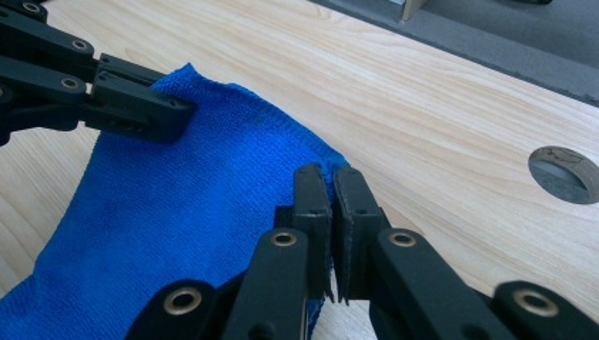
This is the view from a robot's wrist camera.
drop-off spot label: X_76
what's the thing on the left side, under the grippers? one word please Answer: cloth
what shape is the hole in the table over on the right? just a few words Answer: round, like a circle
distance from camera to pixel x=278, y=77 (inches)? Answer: approximately 11.2 inches
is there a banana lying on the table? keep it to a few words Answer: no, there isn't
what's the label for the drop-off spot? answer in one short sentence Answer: the drop-off spot is labelled X_76.
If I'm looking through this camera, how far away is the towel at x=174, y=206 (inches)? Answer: approximately 5.7 inches
